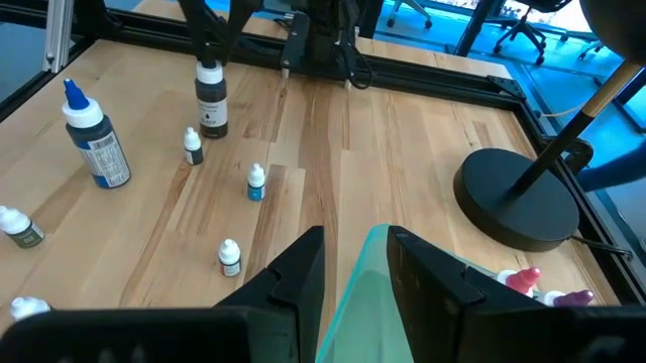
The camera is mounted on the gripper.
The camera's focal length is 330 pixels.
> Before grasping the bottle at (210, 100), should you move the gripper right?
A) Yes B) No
B)
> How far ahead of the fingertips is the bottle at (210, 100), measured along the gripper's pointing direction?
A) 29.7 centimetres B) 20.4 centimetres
A)
